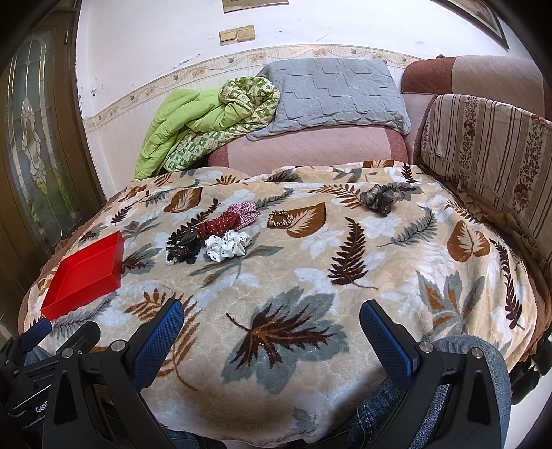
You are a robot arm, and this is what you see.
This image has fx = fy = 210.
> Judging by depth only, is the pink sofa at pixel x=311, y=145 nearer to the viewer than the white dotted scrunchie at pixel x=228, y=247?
No
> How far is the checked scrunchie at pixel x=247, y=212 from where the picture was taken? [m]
Around 0.483 m.
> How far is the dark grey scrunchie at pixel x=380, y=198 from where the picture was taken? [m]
Maybe 0.435 m.
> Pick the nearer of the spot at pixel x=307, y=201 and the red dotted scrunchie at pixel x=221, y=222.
That's the red dotted scrunchie at pixel x=221, y=222.
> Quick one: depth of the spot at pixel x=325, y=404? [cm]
The camera is 16.6 cm from the spot at pixel x=325, y=404.
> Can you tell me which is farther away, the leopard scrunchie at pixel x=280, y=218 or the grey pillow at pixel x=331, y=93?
The grey pillow, I'd say.
